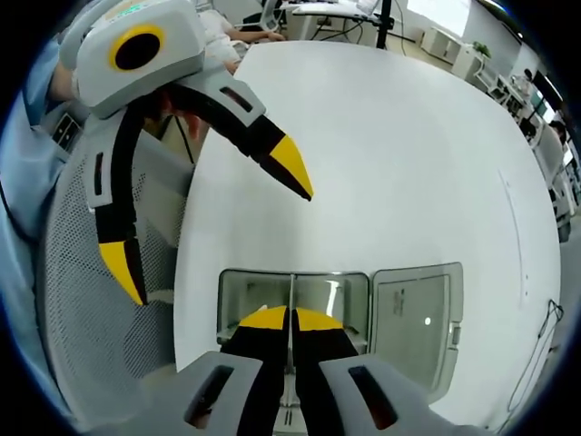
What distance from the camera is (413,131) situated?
0.763 feet

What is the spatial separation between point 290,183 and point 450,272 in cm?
17.8

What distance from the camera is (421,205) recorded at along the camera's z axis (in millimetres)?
193

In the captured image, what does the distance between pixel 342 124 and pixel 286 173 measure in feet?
0.562

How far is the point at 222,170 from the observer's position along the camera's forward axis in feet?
0.739

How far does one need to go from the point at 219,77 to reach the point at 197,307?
0.210 metres

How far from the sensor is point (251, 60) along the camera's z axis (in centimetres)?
33.6

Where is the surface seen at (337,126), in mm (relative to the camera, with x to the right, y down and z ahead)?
(63, -132, 237)

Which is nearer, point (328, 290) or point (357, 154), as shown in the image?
point (328, 290)

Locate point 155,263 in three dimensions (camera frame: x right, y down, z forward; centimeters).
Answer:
(-16.7, 5.1, 19.1)

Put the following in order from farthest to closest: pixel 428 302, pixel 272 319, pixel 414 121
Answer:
pixel 414 121 > pixel 428 302 > pixel 272 319

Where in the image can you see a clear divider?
(290, 288)

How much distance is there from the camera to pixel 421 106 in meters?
0.255

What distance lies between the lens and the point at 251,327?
80 mm

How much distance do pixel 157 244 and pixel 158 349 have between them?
14.7cm

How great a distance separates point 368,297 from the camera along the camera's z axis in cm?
13.2

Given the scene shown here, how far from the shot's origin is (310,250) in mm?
186
